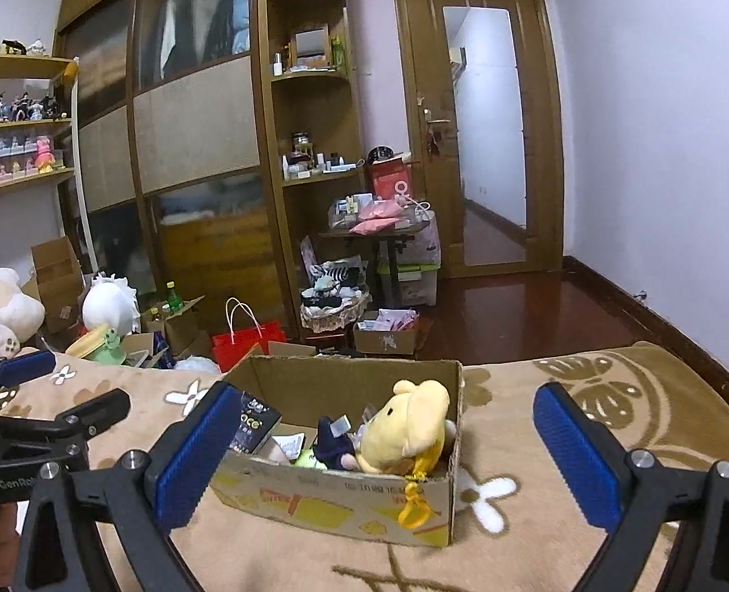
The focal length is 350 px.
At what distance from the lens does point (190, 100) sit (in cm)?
117.5

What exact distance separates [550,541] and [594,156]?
188.3 cm

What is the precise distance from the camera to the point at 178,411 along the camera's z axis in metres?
0.460

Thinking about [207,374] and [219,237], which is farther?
[219,237]

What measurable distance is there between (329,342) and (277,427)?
95.7 centimetres

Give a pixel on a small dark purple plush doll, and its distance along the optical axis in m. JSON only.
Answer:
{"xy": [336, 449], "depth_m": 0.257}

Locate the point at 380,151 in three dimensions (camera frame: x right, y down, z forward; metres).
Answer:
(0.074, -0.733, 1.672)

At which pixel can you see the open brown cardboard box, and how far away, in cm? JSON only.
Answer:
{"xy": [344, 502], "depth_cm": 23.4}

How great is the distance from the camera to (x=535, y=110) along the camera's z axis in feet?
5.322

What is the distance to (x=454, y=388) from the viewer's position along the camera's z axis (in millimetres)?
327

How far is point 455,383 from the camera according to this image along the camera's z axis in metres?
0.325

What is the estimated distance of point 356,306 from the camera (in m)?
1.391

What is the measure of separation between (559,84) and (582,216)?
821 millimetres

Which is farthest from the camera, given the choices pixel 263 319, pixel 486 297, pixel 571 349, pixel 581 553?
pixel 486 297

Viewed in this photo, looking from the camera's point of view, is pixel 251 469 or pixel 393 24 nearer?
pixel 251 469

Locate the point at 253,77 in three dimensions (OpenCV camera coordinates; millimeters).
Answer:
(-457, -856, 1134)

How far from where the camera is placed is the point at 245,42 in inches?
43.03

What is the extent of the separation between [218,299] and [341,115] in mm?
1025

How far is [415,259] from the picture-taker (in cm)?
156.7
